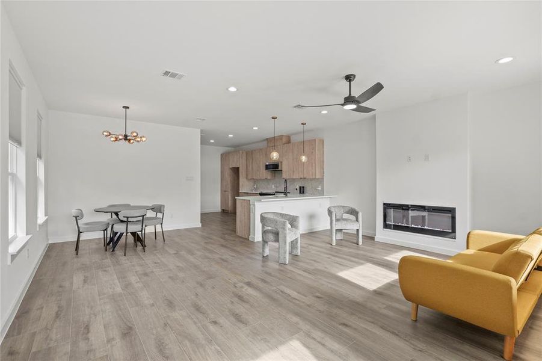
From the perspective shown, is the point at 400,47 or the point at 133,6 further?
the point at 400,47

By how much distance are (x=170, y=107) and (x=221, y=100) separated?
1.29m

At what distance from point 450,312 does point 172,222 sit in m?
6.63

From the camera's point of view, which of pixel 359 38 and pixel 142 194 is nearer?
pixel 359 38

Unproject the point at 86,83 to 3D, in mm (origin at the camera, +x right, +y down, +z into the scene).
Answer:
(-2927, -1545, 4062)

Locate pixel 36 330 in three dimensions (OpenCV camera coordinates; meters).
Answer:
(-2.17, 1.39, 2.37)

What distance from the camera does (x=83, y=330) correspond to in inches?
93.4

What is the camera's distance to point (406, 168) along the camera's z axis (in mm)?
5336

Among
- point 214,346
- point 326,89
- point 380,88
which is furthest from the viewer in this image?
point 326,89

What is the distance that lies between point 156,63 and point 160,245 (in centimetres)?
372

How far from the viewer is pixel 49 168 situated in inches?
220

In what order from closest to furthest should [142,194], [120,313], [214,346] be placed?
[214,346] < [120,313] < [142,194]

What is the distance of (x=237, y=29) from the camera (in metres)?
2.61

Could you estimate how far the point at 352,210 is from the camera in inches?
229

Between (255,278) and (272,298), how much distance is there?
2.13ft

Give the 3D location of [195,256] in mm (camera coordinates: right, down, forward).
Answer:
(-1392, 1386, 4691)

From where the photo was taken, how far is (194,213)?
24.9 feet

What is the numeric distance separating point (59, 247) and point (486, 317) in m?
6.83

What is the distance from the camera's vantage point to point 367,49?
301 centimetres

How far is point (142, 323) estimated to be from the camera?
248cm

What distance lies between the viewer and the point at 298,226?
181 inches

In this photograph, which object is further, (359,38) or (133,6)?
(359,38)

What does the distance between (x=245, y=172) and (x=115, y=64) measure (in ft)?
23.1
